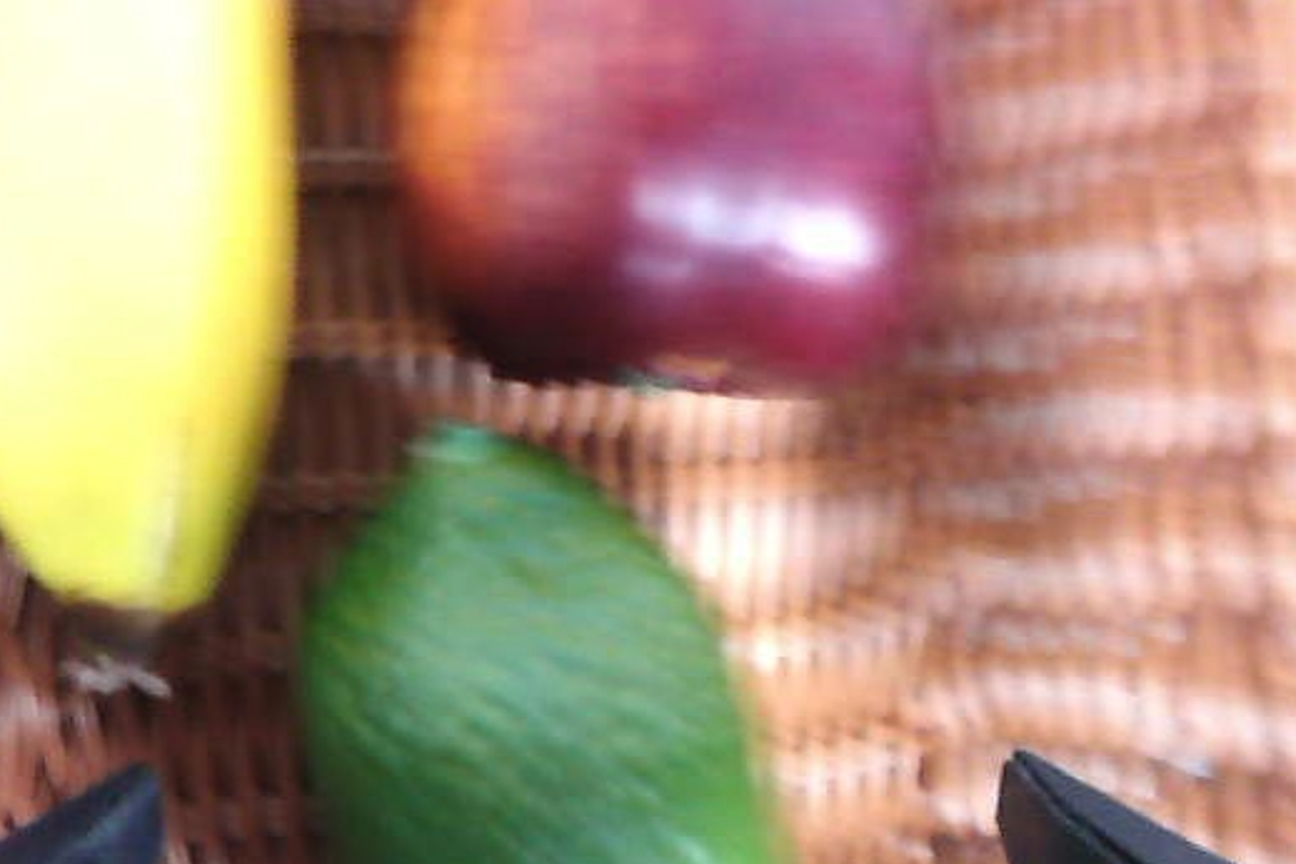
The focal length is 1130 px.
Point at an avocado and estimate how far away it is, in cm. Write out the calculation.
Pixel: (558, 842)
Edges: (334, 851), (742, 717)
Size in the image = sqrt((742 - 334)**2 + (851 - 717)**2) = 429 px
Real size ~ 4.7 cm
Distance = focal length * real size / size in the image = 1130 * 4.7 / 429 = 12.4 cm
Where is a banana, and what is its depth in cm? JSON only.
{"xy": [86, 68], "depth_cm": 11.8}
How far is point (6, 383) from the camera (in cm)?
11.6
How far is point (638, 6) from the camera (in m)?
0.113
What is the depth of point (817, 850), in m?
0.182
